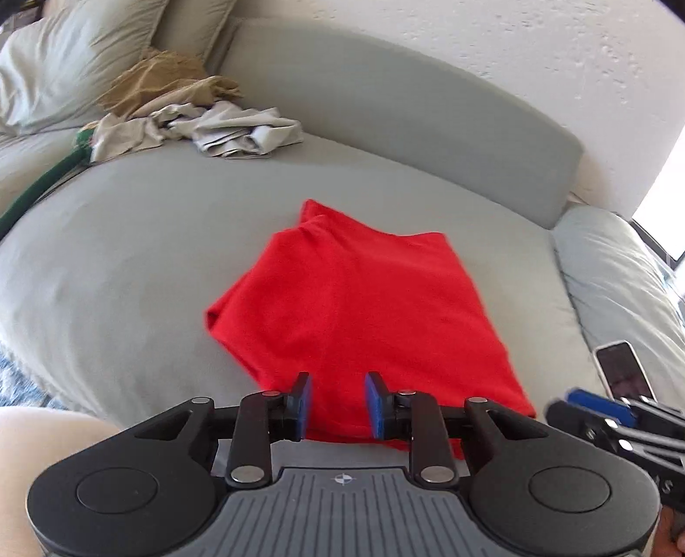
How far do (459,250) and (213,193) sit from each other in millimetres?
319

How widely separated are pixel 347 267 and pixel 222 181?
0.240 metres

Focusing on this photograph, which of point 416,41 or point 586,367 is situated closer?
point 586,367

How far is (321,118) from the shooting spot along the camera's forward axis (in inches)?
24.64

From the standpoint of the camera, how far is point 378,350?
20.6 cm

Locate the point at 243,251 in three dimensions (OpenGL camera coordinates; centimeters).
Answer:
(-9.0, 2.6, -28.7)

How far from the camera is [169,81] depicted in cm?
50.0

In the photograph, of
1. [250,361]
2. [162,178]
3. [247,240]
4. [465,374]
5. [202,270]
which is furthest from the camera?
[162,178]

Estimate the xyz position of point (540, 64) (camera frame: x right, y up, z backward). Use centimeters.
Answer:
(47.6, 53.2, -54.9)

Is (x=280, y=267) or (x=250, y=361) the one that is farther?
(x=280, y=267)

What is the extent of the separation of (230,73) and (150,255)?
60.1cm

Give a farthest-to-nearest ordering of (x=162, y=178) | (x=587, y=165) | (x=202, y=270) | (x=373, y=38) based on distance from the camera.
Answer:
(x=587, y=165)
(x=373, y=38)
(x=162, y=178)
(x=202, y=270)

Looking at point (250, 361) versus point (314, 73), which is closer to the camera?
point (250, 361)

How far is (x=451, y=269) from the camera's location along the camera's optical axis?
0.309 meters

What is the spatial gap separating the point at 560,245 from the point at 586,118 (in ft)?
1.294

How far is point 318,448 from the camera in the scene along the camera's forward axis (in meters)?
0.177

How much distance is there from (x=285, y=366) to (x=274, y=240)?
4.11 inches

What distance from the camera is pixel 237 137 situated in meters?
0.464

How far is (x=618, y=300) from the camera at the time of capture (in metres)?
0.389

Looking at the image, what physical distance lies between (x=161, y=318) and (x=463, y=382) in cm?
21.7

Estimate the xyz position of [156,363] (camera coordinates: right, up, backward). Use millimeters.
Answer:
(-120, -53, -179)

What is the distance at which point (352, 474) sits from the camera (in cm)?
5.9

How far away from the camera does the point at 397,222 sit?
0.416 meters
